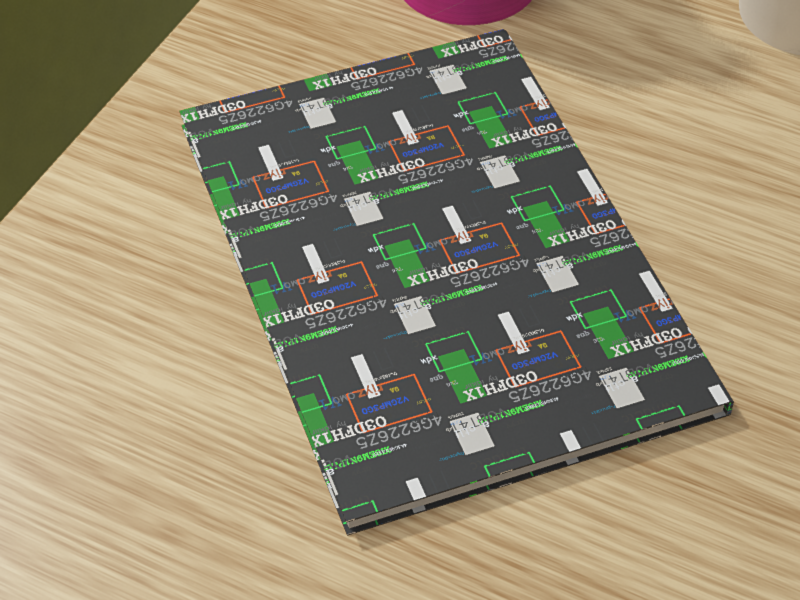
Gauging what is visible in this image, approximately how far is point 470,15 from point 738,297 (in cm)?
18.7

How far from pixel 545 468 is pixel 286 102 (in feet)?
0.67

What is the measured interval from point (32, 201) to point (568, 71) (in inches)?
9.21

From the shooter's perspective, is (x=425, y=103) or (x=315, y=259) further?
(x=425, y=103)

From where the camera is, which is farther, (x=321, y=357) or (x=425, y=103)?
(x=425, y=103)

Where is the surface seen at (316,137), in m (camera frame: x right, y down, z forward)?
(-0.034, -0.067, 0.697)

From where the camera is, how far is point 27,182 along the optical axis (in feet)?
4.02

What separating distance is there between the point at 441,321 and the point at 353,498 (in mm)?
84

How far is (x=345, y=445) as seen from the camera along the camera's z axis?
59.7cm

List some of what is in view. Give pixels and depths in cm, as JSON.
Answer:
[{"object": "book", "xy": [443, 279], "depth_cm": 64.7}]

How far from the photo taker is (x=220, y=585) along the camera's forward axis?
572 millimetres

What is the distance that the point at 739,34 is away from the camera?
0.75 meters

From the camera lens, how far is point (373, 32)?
0.75 m

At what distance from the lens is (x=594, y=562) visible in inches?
22.71

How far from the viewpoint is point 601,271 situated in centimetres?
64.9

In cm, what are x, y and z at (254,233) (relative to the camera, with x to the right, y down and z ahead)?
(-5.7, -2.6, 66.3)

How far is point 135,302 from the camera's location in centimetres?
65.3
